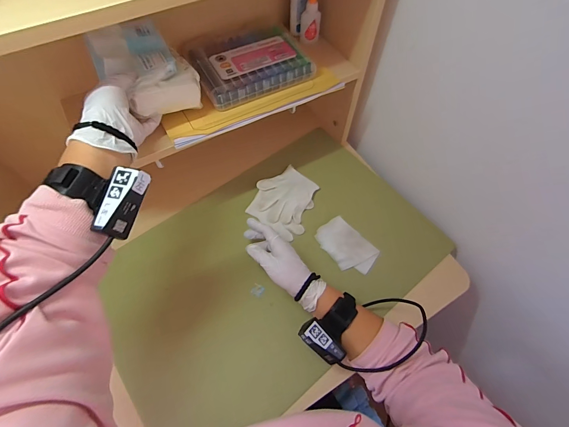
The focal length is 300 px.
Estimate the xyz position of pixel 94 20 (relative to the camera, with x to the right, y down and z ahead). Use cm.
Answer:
(-18.9, -19.2, 29.4)

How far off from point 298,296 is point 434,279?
0.300m

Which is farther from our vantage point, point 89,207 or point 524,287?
point 524,287

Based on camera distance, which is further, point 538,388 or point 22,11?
point 538,388

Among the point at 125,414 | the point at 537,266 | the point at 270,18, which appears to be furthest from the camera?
the point at 270,18

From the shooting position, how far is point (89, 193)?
0.295 metres

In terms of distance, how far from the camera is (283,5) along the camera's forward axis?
1.775 ft

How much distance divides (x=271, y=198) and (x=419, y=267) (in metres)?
0.354

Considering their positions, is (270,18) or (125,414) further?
(270,18)

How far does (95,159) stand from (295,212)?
0.364 m

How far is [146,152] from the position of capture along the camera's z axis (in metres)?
0.440

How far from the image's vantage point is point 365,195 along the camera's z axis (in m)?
0.683

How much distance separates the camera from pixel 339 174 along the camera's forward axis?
2.306 ft

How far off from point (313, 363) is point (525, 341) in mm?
418

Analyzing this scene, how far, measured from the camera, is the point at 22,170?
0.521 metres

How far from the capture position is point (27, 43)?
274 millimetres

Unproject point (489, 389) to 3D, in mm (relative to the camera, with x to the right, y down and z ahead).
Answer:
(454, 389, 656)

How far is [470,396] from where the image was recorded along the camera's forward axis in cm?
34.5

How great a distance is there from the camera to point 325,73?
51.7 centimetres

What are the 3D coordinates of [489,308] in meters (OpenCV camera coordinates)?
(0.419, 0.193, 0.603)

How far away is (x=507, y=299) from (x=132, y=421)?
0.673 metres

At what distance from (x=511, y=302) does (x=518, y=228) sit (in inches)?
6.41

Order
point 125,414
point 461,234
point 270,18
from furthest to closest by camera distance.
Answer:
point 461,234 > point 270,18 > point 125,414
